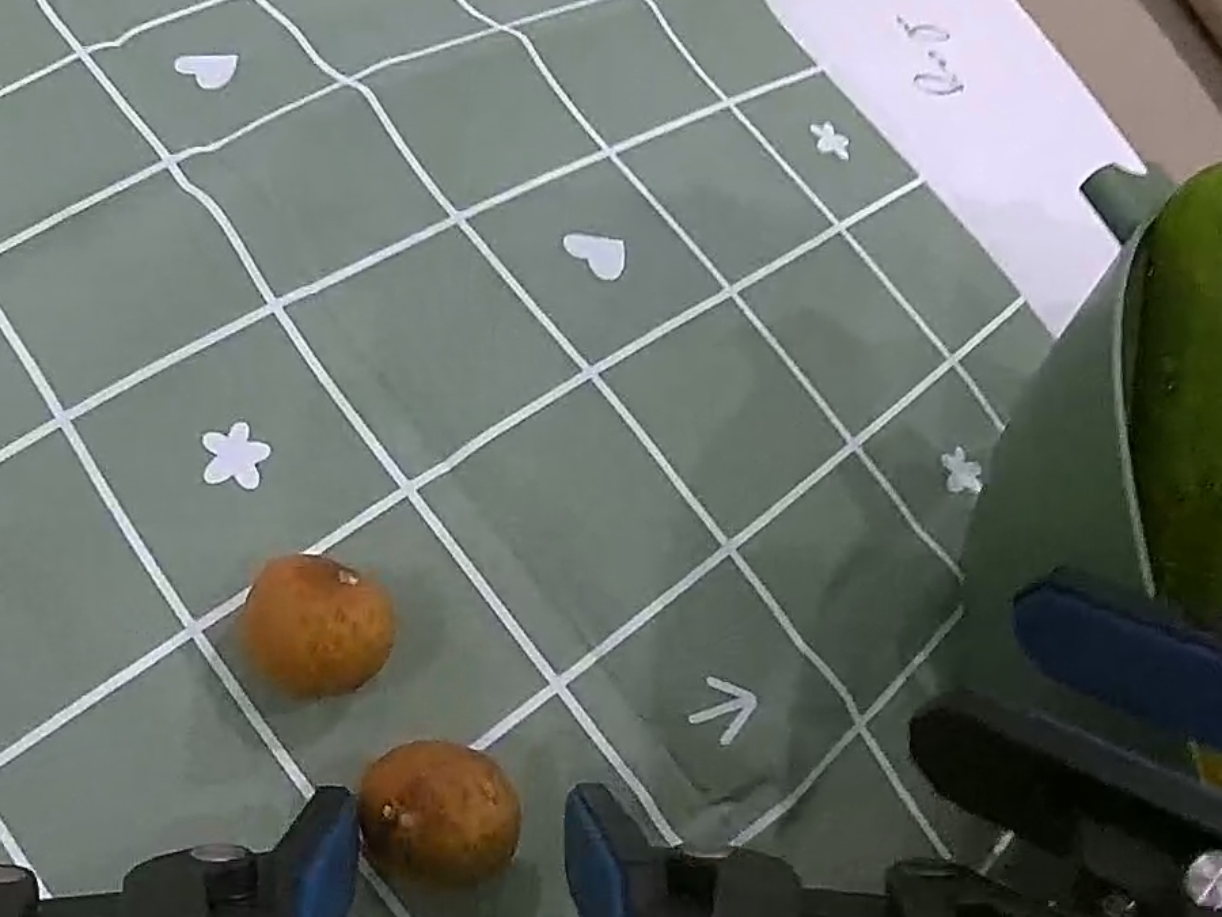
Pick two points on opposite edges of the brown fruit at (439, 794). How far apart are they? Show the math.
Physical size: about 2.4 cm
Edge pixels: (439, 741), (439, 885)
Apparent size = 885 - 741 = 144 px
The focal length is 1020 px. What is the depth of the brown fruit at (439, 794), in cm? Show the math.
Depth = focal length * physical size / apparent size = 1020 * 2.4 / 144 = 17.0 cm
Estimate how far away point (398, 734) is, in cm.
18.1
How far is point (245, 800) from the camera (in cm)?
17.2
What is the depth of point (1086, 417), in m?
0.151
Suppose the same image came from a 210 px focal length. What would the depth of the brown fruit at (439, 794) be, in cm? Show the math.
Depth = focal length * physical size / apparent size = 210 * 2.4 / 144 = 3.5 cm
